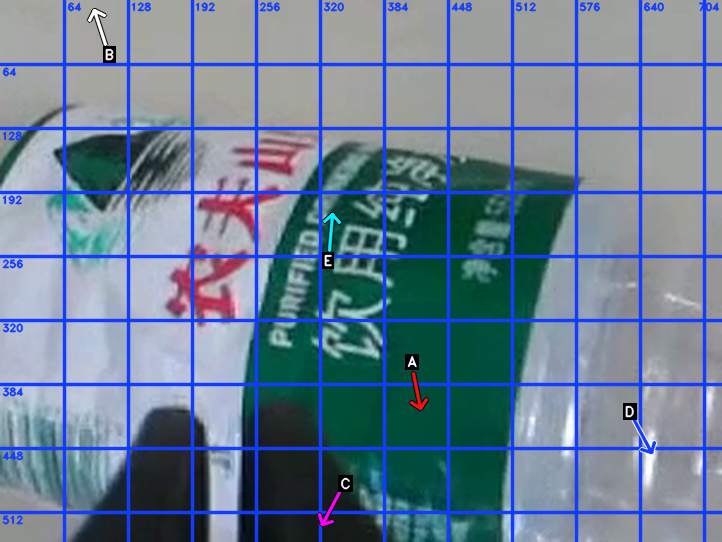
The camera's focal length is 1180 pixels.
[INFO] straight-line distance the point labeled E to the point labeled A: 0.030 metres.
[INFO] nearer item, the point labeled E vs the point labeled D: The point labeled E.
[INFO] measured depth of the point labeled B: 0.248 metres.
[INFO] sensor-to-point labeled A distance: 0.152 metres.
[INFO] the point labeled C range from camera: 0.093 metres.
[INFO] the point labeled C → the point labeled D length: 0.123 metres.
